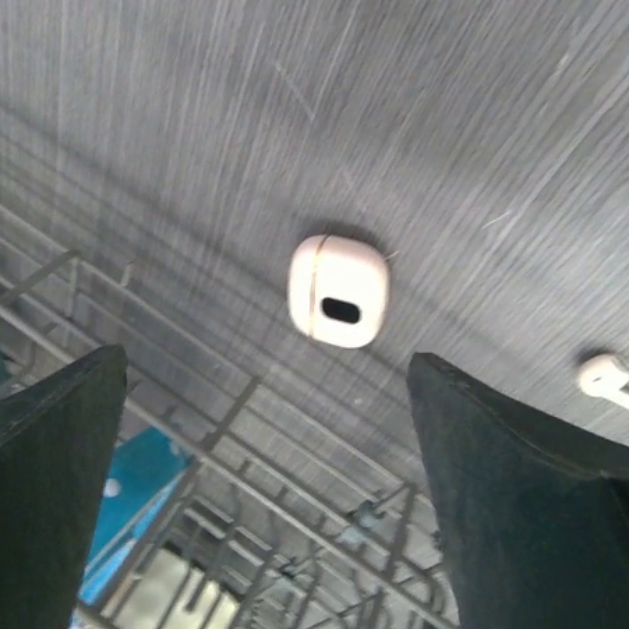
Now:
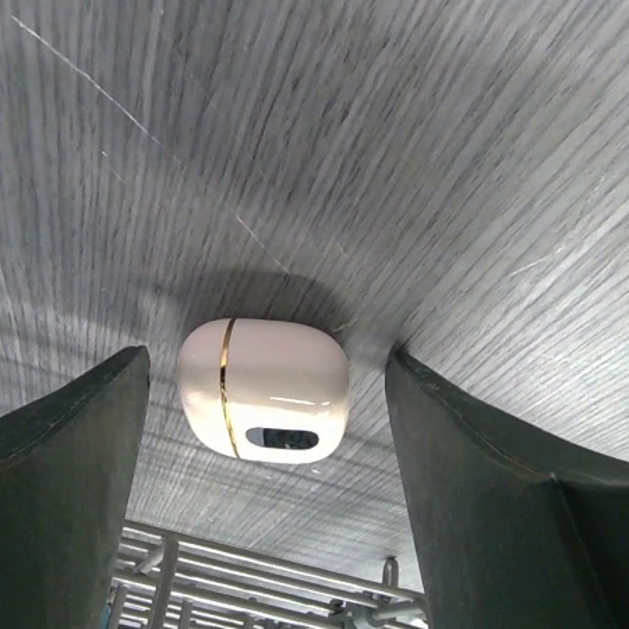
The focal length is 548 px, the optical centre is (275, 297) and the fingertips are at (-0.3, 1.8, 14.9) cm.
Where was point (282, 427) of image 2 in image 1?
[341, 300]
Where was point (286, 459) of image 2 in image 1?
[341, 340]
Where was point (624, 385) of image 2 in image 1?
[560, 331]
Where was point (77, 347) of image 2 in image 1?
[235, 256]
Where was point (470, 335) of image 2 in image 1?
[463, 272]
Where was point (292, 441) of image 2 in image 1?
[346, 315]
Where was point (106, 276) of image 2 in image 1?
[269, 203]
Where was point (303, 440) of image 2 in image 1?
[353, 314]
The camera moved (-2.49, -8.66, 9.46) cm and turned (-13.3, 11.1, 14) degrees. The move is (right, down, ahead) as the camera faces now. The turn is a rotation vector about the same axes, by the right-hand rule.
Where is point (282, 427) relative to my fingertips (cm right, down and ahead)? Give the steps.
In image 1: (341, 300)
Lens distortion: small
Without the rotation = (341, 300) rotated by (13.3, -11.1, -14) degrees = (218, 168)
Disparity in y = 168 - 427 = -259 px
Pixels from centre = 168 - 297 = -129 px
Depth = (focal length * move down - pixels from centre * move ahead) / disparity = (548 * (-8.66) - (-129) * 9.46) / (-259) = (-4745.68 - (-1220.34)) / (-259) = -3525.34 / (-259) = 13.6 cm
Right of the camera = (x - centre x) * depth / focal length = (282 - 275) * 13.6 / 548 = 0.2 cm
Down from the camera = (y - centre y) * depth / focal length = (427 - 297) * 13.6 / 548 = 3.2 cm
Offset = (right, down, depth) - fingertips = (0.2, 3.2, 13.6) - (-0.3, 1.8, 14.9) = (0.5, 1.4, -1.3) cm
Is that point where the fingertips would close? yes
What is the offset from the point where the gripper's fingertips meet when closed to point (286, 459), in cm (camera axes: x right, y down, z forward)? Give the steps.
In image 1: (341, 340)
Lens distortion: small
Without the rotation = (341, 340) rotated by (13.3, -11.1, -14) degrees = (228, 209)
Disparity in y = 209 - 459 = -250 px
Pixels from centre = 209 - 297 = -88 px
Depth = (focal length * move down - pixels from centre * move ahead) / disparity = (548 * (-8.66) - (-88) * 9.46) / (-250) = (-4745.68 - (-832.48)) / (-250) = -3913.2 / (-250) = 15.7 cm
Right of the camera = (x - centre x) * depth / focal length = (286 - 275) * 15.7 / 548 = 0.3 cm
Down from the camera = (y - centre y) * depth / focal length = (459 - 297) * 15.7 / 548 = 4.6 cm
Offset = (right, down, depth) - fingertips = (0.3, 4.6, 15.7) - (-0.3, 1.8, 14.9) = (0.6, 2.8, 0.8) cm
Is that point where the fingertips would close? no
